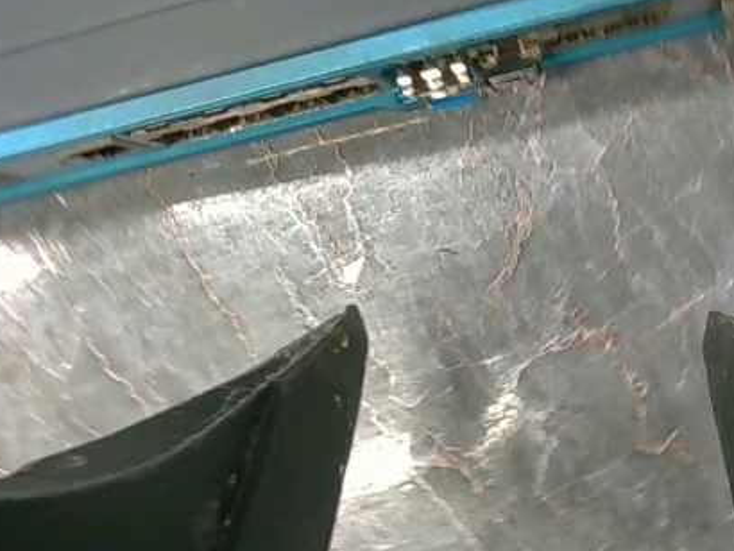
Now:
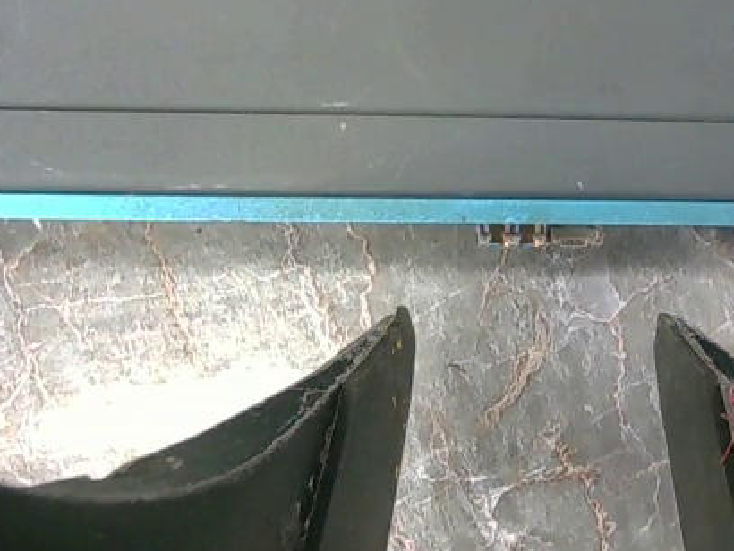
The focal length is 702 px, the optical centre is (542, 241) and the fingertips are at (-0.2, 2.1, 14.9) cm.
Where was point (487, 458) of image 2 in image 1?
[498, 337]
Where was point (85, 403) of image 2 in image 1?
[129, 353]
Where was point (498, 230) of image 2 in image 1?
[421, 74]
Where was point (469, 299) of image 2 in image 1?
[447, 180]
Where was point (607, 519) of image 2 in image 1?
[638, 380]
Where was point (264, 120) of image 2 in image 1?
[168, 16]
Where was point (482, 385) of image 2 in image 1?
[477, 264]
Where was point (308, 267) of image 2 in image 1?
[291, 184]
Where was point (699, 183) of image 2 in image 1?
out of view
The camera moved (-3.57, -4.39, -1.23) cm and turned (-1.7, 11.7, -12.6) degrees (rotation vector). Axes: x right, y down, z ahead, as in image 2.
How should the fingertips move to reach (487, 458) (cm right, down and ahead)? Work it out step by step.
Match in image 1: (498, 337)
Lens distortion: small
Without the rotation = (498, 337) rotated by (1.7, -11.7, 12.6) degrees = (333, 291)
Shift in y = 291 - 458 = -167 px
Pixels from centre = 291 - 241 = 50 px
Depth = (focal length * move down - pixels from centre * move ahead) / shift = (702 * (-4.39) - 50 * (-1.23)) / (-167) = (-3081.78 - (-61.5)) / (-167) = -3020.28 / (-167) = 18.1 cm
Right of the camera = (x - centre x) * depth / focal length = (487 - 542) * 18.1 / 702 = -1.4 cm
Down from the camera = (y - centre y) * depth / focal length = (458 - 241) * 18.1 / 702 = 5.6 cm
Offset = (right, down, depth) - fingertips = (-1.4, 5.6, 18.1) - (-0.2, 2.1, 14.9) = (-1.2, 3.5, 3.2) cm
Between the fingers? no
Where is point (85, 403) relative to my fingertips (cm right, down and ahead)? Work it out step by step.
Match in image 1: (129, 353)
Lens distortion: small
Without the rotation = (129, 353) rotated by (1.7, -11.7, 12.6) degrees = (-107, 223)
Shift in x = -107 - 85 = -192 px
Pixels from centre = -107 - 542 = -649 px
Depth = (focal length * move right - pixels from centre * move ahead) / shift = (702 * (-3.57) - (-649) * (-1.23)) / (-192) = (-2506.14 - 798.27) / (-192) = -3304.41 / (-192) = 17.2 cm
Right of the camera: about -11.4 cm
Down from the camera: about 4.0 cm
Offset = (right, down, depth) - fingertips = (-11.4, 4.0, 17.2) - (-0.2, 2.1, 14.9) = (-11.2, 1.9, 2.3) cm
Between the fingers? no
